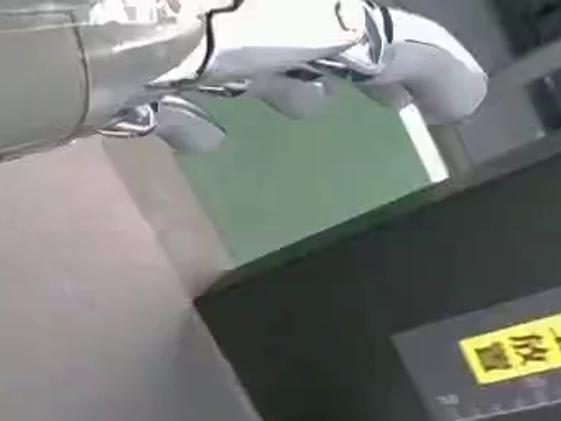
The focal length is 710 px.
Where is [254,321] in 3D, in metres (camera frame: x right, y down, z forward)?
(-0.011, 0.048, 0.303)

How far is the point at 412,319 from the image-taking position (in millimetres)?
266

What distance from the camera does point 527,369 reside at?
24.9 cm

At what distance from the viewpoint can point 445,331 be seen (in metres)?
0.260

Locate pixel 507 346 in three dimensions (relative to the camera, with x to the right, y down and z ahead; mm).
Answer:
(83, 49, 250)

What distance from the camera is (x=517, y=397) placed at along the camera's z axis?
0.255 meters

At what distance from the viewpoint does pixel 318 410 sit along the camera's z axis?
303 mm

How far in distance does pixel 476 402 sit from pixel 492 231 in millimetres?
72

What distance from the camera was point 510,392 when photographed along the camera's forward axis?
255 mm

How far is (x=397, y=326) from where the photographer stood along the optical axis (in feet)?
0.884

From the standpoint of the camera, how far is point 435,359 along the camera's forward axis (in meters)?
0.266

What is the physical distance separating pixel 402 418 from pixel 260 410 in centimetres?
7.0

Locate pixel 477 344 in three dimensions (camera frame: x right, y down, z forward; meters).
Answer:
(0.073, 0.050, 0.255)

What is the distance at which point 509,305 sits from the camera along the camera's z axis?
0.802ft
